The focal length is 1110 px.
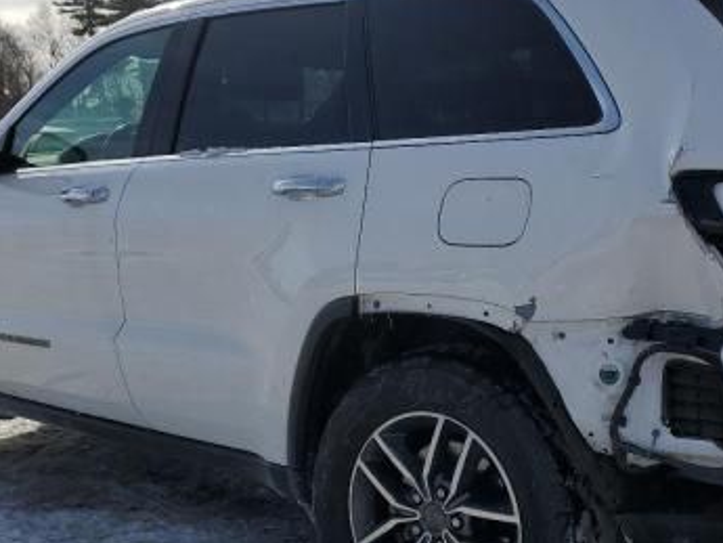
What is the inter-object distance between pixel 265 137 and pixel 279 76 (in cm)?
22

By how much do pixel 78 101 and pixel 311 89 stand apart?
1.31 m

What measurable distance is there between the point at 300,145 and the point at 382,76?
1.09ft

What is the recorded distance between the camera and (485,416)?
9.13ft

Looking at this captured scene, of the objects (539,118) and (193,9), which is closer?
(539,118)

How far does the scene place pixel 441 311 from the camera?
287 centimetres

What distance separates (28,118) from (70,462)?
1635 millimetres

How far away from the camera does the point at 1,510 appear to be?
4609mm

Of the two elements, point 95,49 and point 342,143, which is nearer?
point 342,143

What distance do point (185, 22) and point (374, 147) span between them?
46.2 inches

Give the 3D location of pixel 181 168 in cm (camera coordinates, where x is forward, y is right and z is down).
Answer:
(368, -58, -33)

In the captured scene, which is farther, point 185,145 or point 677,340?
point 185,145

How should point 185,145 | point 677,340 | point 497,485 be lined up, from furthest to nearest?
point 185,145, point 497,485, point 677,340

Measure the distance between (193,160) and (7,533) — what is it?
5.58 ft

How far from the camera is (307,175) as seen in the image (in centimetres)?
324

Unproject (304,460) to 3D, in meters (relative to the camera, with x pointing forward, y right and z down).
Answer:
(3.35, -0.17, 0.57)

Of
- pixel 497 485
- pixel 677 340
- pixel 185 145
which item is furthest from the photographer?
pixel 185 145

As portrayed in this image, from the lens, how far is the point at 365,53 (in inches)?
130

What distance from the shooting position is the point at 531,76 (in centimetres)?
287

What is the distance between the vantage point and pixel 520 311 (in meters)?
2.70

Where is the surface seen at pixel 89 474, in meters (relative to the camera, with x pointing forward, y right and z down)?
(5.03, -1.20, 0.90)

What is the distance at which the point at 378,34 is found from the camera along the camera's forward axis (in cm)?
329

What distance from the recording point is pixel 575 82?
276cm
